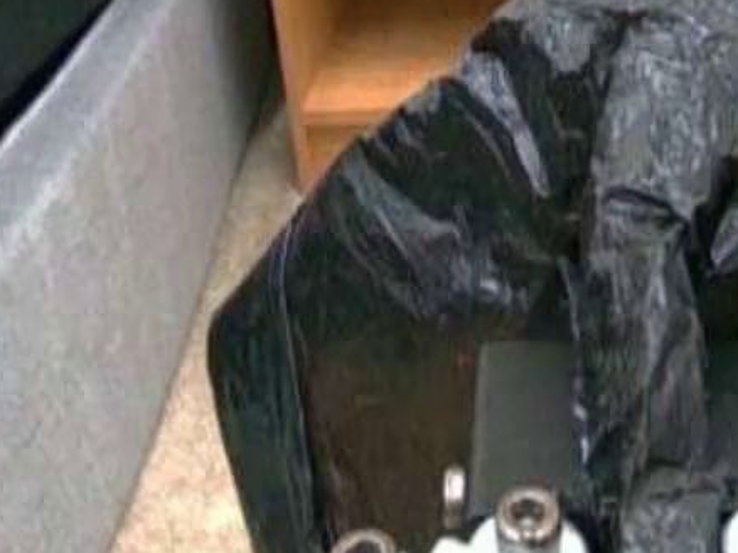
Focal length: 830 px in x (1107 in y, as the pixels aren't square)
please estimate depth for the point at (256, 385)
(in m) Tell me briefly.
0.181 metres.
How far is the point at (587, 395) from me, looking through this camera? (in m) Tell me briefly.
Close to 0.108 metres.
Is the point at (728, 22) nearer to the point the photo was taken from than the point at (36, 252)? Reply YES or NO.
YES.
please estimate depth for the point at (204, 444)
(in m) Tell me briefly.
Looks like 0.621 metres.
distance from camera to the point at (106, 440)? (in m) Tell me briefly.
Looks like 0.563 metres.
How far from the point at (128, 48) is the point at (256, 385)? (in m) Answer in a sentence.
They're about 0.514 metres apart.
